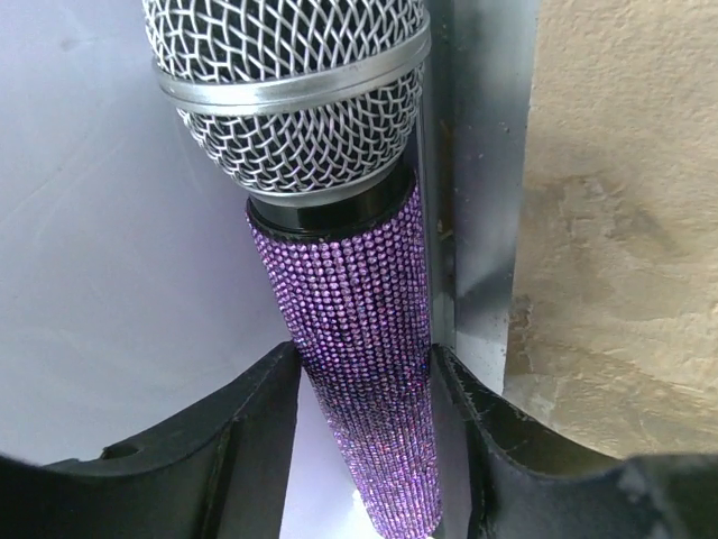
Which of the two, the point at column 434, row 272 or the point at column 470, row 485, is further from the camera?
point at column 434, row 272
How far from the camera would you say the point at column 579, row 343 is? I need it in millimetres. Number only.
104
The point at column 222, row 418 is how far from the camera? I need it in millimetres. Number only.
89
